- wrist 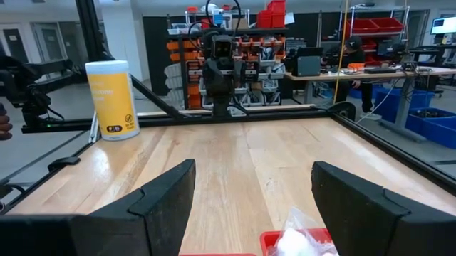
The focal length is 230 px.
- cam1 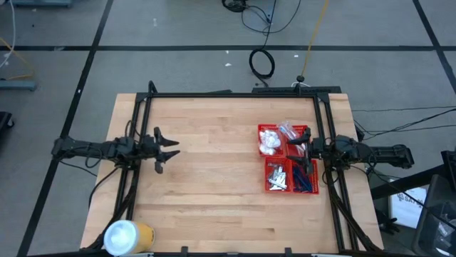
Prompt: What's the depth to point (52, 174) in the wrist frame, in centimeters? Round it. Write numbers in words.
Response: Forty-four centimetres.

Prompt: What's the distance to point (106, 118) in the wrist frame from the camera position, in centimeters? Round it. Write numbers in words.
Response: Fifty-five centimetres.

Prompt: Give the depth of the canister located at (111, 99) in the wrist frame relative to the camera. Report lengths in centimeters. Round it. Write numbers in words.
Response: Fifty-four centimetres.

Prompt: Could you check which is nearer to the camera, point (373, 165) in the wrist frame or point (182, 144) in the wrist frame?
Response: Point (373, 165) in the wrist frame.

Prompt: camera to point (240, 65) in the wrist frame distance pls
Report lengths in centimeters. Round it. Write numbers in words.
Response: Fifty-six centimetres.

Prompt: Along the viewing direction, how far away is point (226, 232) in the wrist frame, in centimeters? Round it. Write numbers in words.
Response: Thirty centimetres.

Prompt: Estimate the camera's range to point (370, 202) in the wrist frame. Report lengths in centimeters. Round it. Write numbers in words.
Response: Seven centimetres.

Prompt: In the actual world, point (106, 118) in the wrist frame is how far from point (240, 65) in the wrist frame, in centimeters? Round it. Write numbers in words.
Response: Thirty-five centimetres.

